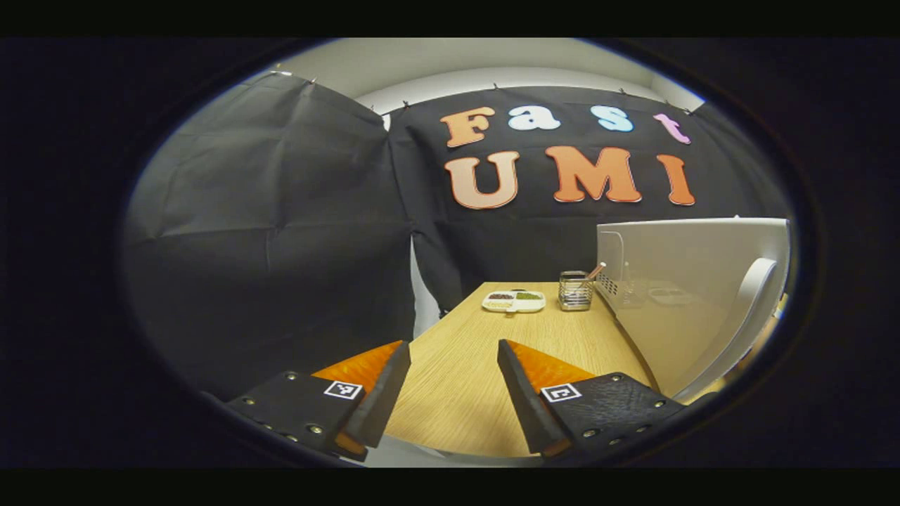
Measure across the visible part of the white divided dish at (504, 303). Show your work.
True span: about 17.3 cm
Opposite edges: (482, 301), (545, 301)
Span in pixels = 545 - 482 = 63 px
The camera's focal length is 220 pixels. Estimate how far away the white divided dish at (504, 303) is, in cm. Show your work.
Distance from the camera = focal length * true span / span in pixels = 220 * 17.3 / 63 = 60.4 cm
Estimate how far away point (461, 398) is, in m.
0.24
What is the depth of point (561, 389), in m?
0.07
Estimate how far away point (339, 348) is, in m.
0.68
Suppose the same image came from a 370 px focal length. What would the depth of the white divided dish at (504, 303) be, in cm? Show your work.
Distance from the camera = focal length * true span / span in pixels = 370 * 17.3 / 63 = 101.6 cm
